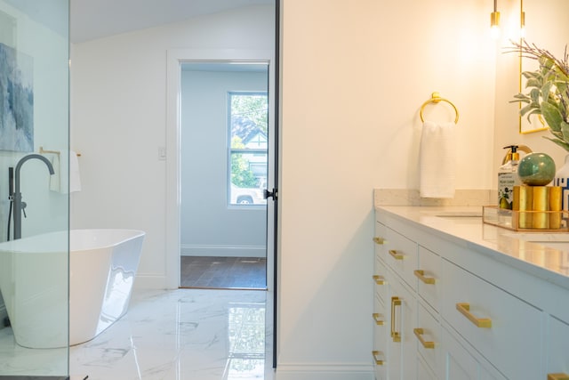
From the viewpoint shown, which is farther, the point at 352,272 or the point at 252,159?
the point at 252,159

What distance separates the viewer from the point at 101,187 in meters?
3.78

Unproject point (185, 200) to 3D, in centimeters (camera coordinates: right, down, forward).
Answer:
(-124, 13, 533)

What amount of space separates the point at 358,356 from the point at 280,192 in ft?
2.78

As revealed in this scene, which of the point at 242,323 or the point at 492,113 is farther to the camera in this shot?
the point at 242,323

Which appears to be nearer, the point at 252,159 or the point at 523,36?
the point at 523,36

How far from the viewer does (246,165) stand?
5383 millimetres

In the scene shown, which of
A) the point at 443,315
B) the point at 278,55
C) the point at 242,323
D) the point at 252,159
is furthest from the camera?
the point at 252,159

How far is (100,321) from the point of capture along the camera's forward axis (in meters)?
2.67

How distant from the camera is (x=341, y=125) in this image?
1991 mm

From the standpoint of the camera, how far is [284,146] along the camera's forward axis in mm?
1983

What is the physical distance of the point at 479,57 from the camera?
1.99 metres

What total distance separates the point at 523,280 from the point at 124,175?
140 inches

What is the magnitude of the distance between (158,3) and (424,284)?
3017 mm

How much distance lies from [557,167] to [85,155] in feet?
11.6

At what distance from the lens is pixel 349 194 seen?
2.00 metres

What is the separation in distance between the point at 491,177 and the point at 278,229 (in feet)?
3.44

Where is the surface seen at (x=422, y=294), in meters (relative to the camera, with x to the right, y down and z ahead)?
(0.41, 0.31, 1.27)

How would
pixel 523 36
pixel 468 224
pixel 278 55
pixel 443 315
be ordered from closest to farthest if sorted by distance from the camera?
pixel 443 315, pixel 468 224, pixel 523 36, pixel 278 55

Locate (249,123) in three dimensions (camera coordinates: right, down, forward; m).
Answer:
(-0.44, -0.84, 5.36)

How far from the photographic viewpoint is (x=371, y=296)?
2.00 metres

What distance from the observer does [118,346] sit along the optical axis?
8.15 feet

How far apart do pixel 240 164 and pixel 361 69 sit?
352 centimetres
